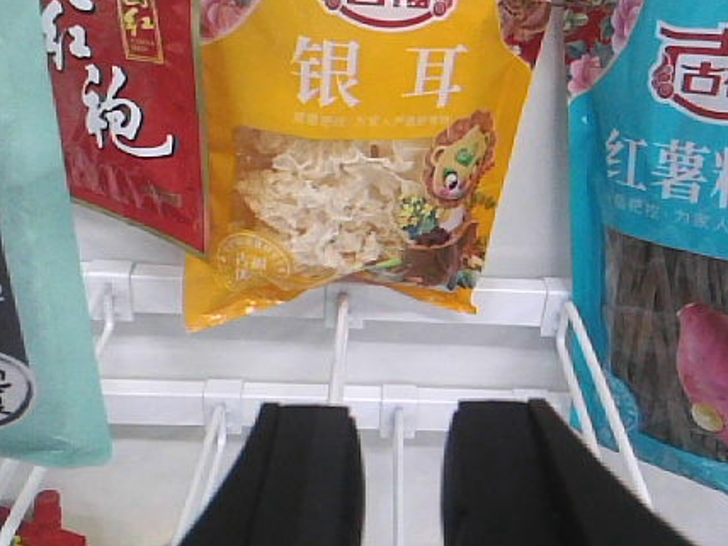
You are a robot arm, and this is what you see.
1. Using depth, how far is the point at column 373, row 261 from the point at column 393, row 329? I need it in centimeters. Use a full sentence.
The vector from the point at column 373, row 261 to the point at column 393, row 329 has a length of 12.1 cm.
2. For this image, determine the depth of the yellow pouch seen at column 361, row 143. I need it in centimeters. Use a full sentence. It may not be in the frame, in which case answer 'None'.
The yellow pouch seen at column 361, row 143 appears at a camera distance of 42.7 cm.
